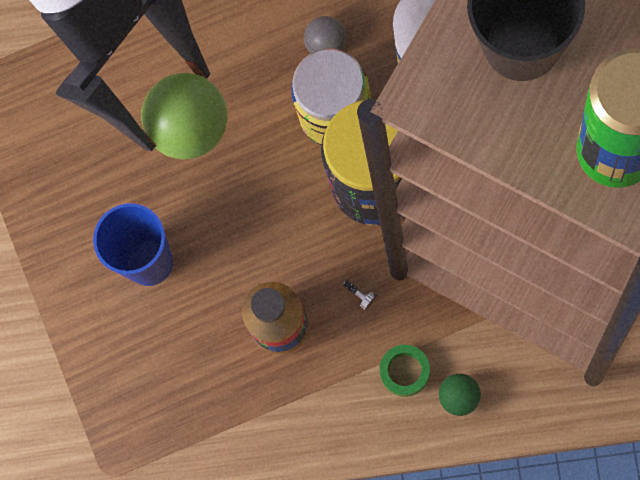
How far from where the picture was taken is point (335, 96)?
1633 mm

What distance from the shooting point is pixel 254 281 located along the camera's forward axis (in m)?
1.706

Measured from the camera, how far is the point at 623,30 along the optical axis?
1.172 m

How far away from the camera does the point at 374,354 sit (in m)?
1.681

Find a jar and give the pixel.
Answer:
[326,88]

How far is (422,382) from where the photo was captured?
1652 millimetres

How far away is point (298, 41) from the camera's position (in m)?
1.756

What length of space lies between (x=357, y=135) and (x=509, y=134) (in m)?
0.427

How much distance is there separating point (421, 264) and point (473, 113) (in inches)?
20.83

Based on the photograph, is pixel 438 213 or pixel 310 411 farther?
pixel 310 411

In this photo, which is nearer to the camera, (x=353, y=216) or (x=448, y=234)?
(x=448, y=234)

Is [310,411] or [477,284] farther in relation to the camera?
[310,411]

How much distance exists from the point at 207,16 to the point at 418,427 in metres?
0.466

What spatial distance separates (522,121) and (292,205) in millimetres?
580

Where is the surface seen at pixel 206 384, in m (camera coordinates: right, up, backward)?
(-0.109, -0.139, -1.688)

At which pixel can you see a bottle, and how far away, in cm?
[275,317], 157.8 cm

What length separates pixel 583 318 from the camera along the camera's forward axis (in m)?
1.530

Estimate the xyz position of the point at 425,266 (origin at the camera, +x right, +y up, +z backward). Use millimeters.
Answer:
(101, -25, -1685)

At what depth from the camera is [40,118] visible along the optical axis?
1.760 m
